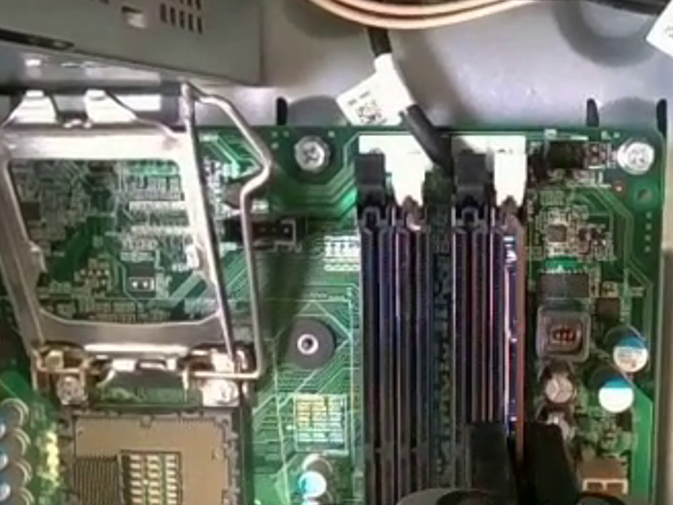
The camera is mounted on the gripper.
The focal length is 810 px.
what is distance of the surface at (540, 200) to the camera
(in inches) ~6.9 in.
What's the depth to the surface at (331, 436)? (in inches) ~7.6 in.
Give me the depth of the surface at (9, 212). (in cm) ~17.9 cm.
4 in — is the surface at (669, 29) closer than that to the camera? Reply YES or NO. NO.
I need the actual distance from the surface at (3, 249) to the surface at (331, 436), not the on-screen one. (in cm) ~8.2 cm.
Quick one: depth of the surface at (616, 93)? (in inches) ~7.1 in.
